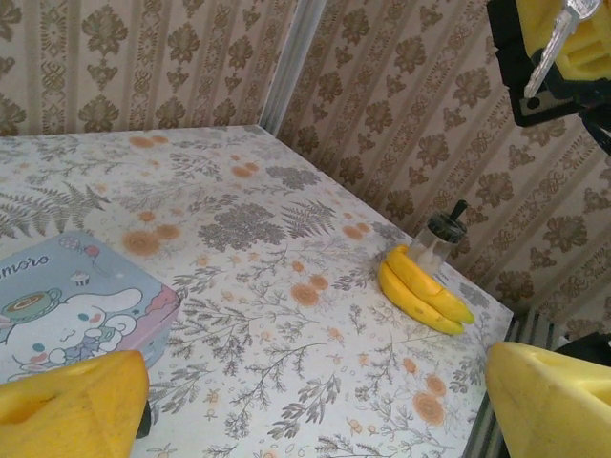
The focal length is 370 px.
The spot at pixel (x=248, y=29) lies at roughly 76 cm from the camera.
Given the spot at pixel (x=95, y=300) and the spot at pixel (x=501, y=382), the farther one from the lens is the spot at pixel (x=95, y=300).
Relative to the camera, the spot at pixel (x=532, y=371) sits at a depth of 8 cm.
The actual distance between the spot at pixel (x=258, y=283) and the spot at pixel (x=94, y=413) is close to 42 cm.
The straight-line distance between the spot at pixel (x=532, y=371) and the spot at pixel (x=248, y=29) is 83 cm.
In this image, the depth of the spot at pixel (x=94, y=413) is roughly 7 cm.
